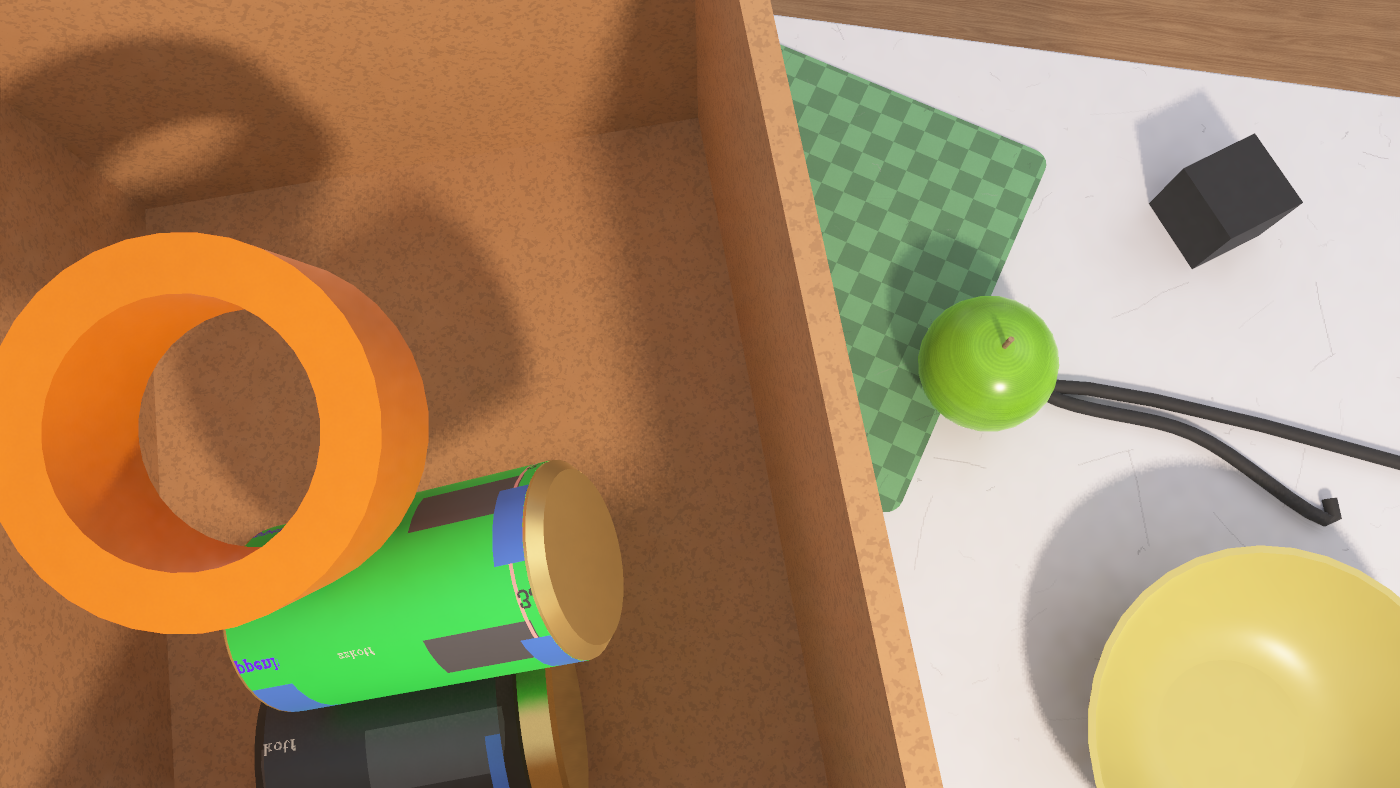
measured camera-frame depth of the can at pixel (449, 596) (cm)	31.4
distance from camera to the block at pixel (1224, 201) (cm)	47.5
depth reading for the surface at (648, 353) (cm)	49.6
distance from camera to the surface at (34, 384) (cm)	27.9
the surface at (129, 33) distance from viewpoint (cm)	38.9
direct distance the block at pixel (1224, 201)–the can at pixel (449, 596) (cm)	38.8
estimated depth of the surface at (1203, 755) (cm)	45.1
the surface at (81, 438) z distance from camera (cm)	29.7
